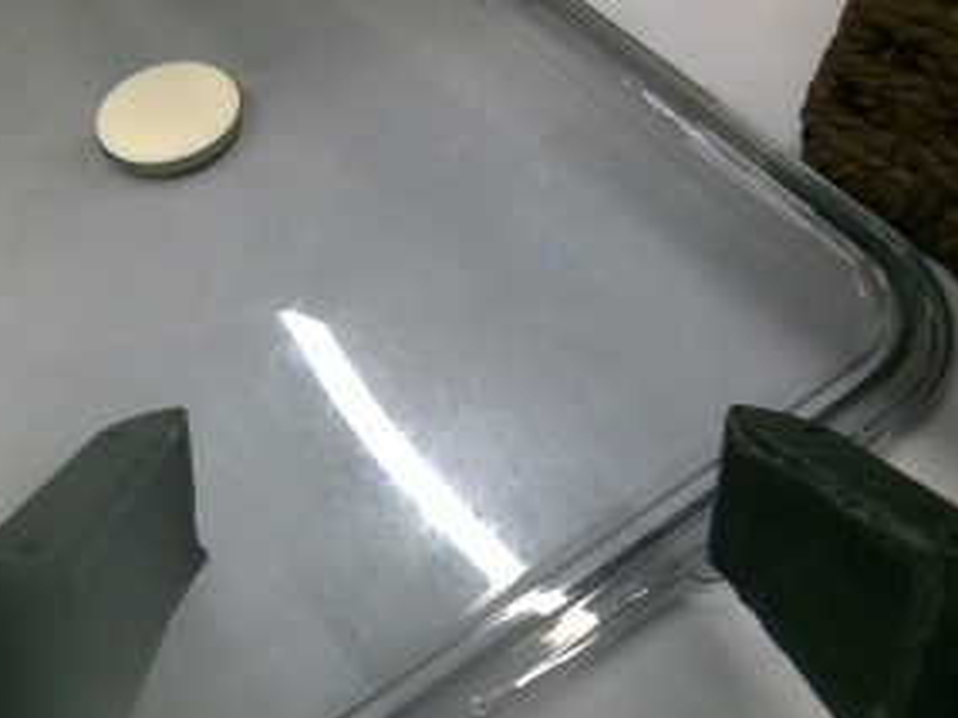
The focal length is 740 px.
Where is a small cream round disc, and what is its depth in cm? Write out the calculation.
Location: (170, 112)
Edge pixels: (99, 117), (237, 117)
Apparent size = 237 - 99 = 138 px
True size ≈ 3.5 cm
Distance from the camera = focal length * true size / apparent size = 740 * 3.5 / 138 = 18.8 cm
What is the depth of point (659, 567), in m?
0.116
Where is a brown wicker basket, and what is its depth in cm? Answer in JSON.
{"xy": [956, 109], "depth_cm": 12.4}
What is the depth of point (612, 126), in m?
0.165
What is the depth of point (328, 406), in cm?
13.8
